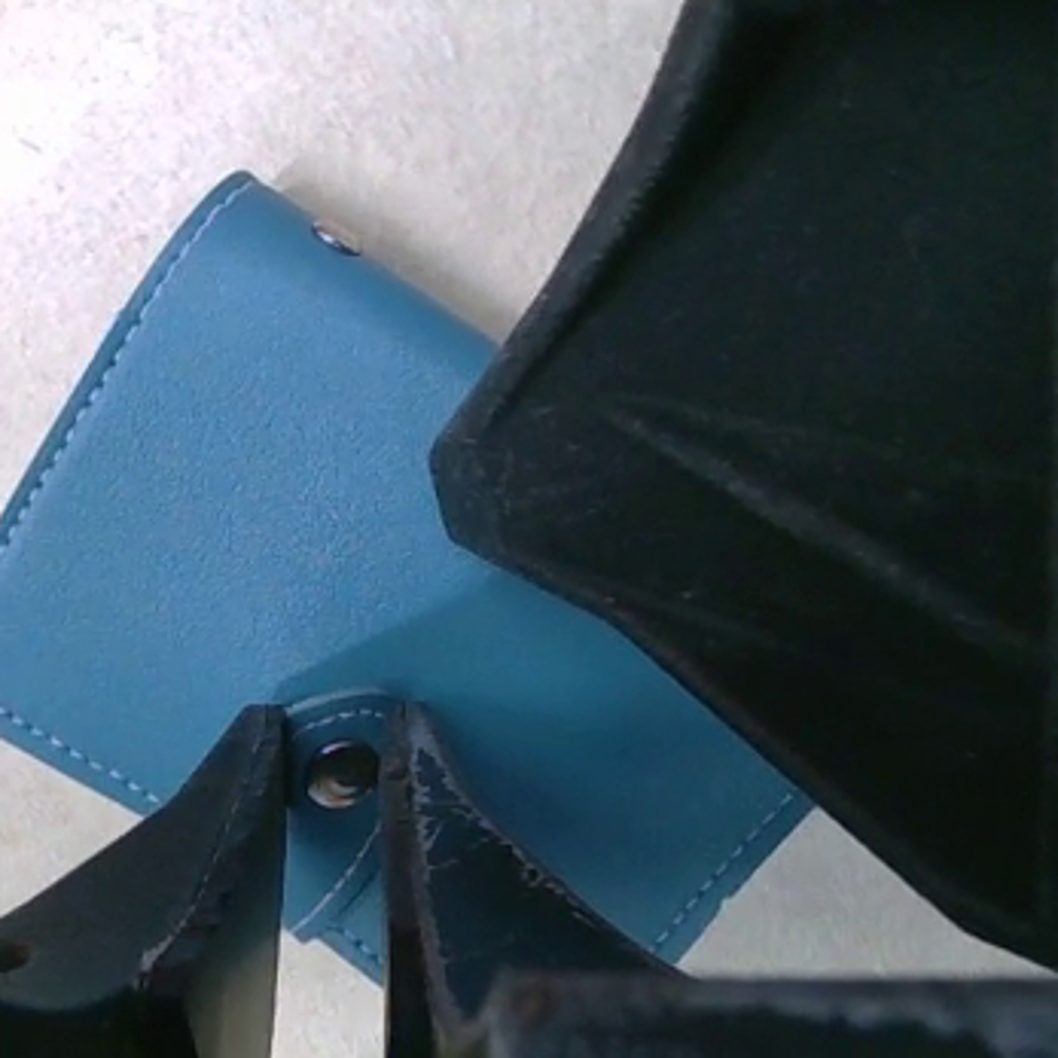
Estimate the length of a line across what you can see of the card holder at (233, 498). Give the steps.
Real span: about 10.4 cm
Edge pixels: (60, 418), (774, 846)
Span in pixels = sqrt((774 - 60)^2 + (846 - 418)^2) = 832 px
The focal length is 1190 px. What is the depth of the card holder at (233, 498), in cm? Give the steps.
Distance = focal length * real span / span in pixels = 1190 * 10.4 / 832 = 14.9 cm
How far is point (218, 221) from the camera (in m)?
0.143
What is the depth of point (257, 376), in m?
0.145
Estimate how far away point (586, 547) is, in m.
0.112
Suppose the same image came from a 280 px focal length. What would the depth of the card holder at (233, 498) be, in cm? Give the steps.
Distance = focal length * real span / span in pixels = 280 * 10.4 / 832 = 3.5 cm
